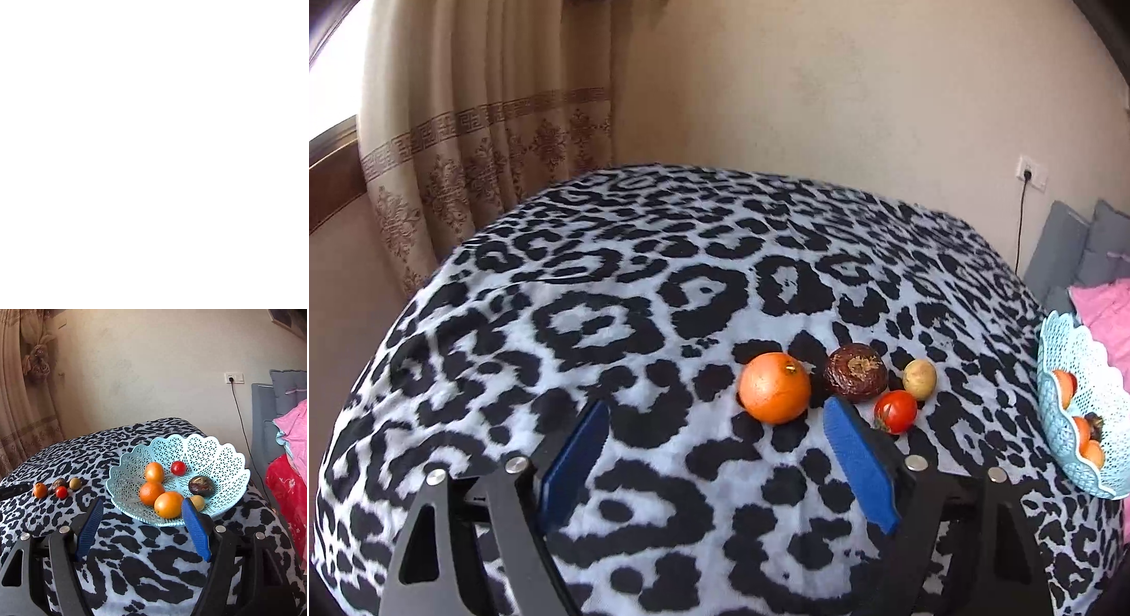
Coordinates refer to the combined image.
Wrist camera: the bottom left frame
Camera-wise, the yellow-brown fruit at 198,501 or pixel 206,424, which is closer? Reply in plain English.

Should be the yellow-brown fruit at 198,501.

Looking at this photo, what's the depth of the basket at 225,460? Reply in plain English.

Maybe 0.236 meters.

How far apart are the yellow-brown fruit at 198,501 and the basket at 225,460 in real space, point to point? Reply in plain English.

That's roughly 0.102 meters.

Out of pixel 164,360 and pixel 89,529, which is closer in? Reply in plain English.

pixel 89,529

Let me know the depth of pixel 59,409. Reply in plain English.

Roughly 1.051 meters from the viewpoint.

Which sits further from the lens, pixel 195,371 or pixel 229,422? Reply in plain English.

Pixel 229,422, by depth.

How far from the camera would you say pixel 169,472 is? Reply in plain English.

I'd estimate 0.290 meters.

